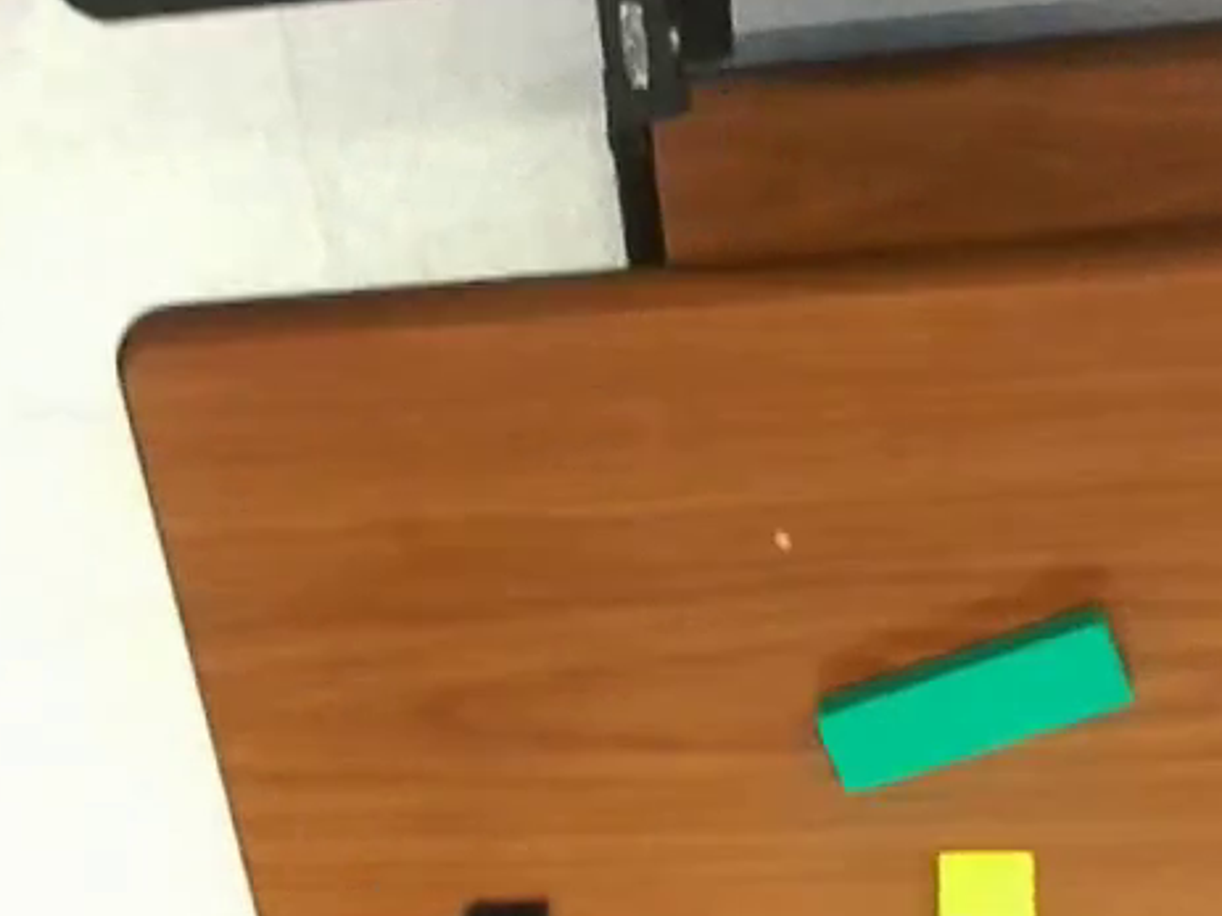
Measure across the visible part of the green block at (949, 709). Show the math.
True span ≈ 9.1 cm
Endpoints: (828, 751), (1118, 652)
Span in pixels = √((1118 − 828)² + (751 − 652)²) = 306 px
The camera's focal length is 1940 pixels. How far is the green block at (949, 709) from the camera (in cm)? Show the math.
Depth = focal length × true span ÷ span in pixels = 1940 × 9.1 ÷ 306 = 57.7 cm
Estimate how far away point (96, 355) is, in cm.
137.3
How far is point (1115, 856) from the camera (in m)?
0.603
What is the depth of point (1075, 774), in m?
0.590
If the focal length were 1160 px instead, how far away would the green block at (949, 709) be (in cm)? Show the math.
Depth = focal length × true span ÷ span in pixels = 1160 × 9.1 ÷ 306 = 34.5 cm
